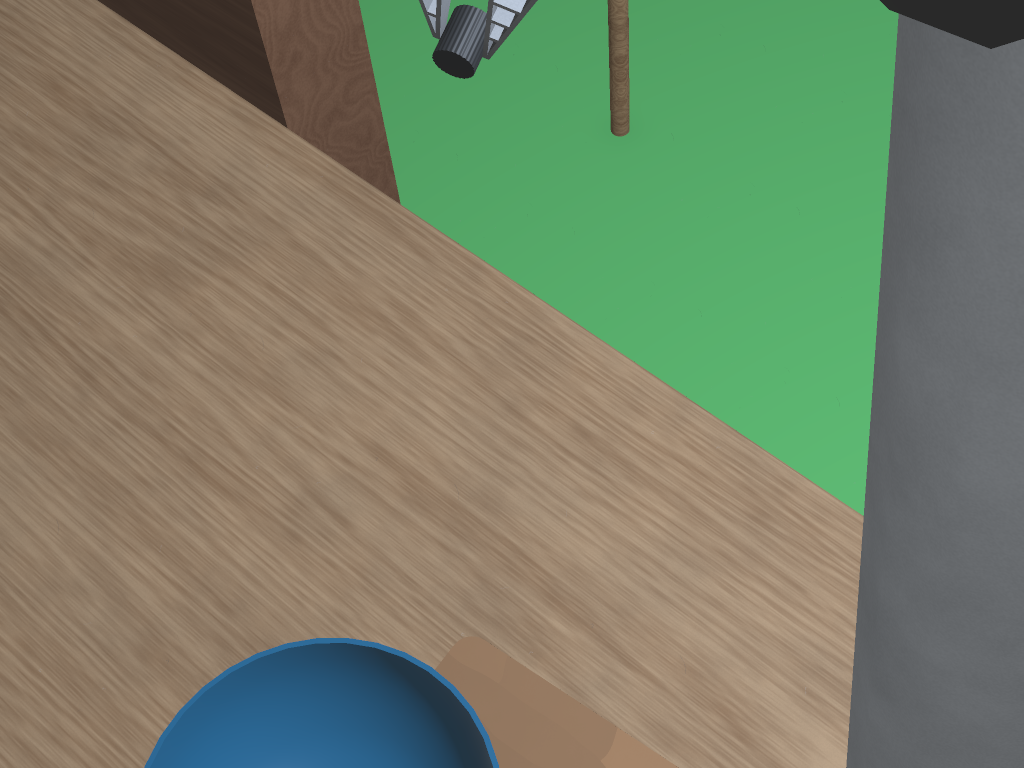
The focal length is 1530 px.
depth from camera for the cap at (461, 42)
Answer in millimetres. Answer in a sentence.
Seen from the camera, the cap at (461, 42) lies at a depth of 655 mm.

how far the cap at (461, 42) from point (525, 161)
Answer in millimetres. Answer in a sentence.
Going straight from the cap at (461, 42) to point (525, 161) covers 1597 mm.

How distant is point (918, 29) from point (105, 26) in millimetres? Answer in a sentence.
A string stretched from point (105, 26) to point (918, 29) would measure 1021 mm.

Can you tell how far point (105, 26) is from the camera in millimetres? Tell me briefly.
Point (105, 26) has a depth from the camera of 1185 mm.

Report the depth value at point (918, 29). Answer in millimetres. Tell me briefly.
The range from the camera to point (918, 29) is 264 mm.

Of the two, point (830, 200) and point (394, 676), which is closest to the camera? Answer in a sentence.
When point (830, 200) and point (394, 676) are compared by distance to the camera, the closer is point (394, 676).

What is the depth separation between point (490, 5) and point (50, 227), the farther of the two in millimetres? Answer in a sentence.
From the camera, point (50, 227) is more distant than point (490, 5) by 464 mm.

